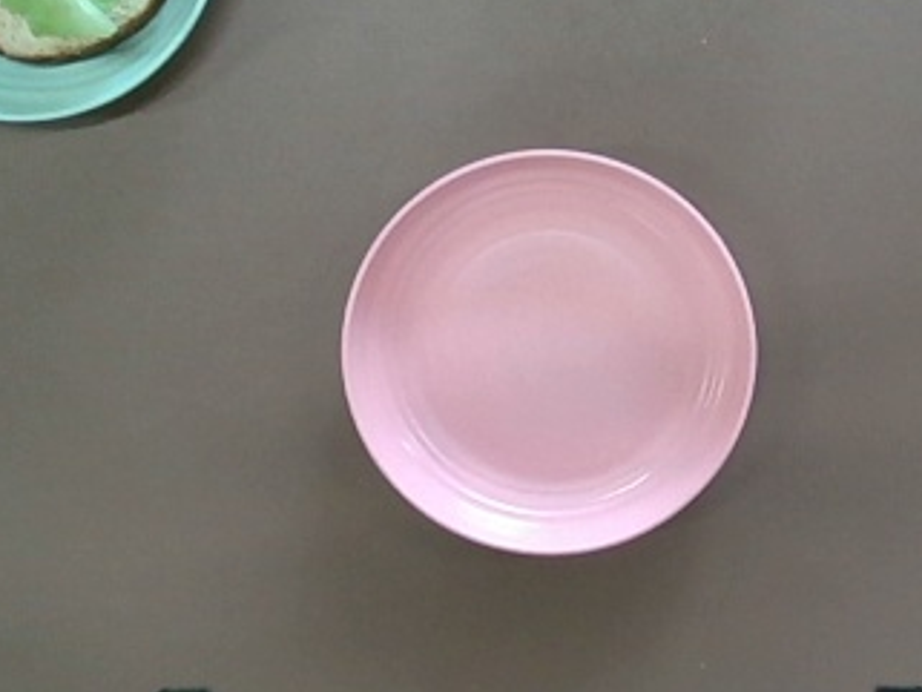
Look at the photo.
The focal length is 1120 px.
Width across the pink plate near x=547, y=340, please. 7.8 inches.
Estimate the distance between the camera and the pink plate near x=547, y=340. 21.8 inches.
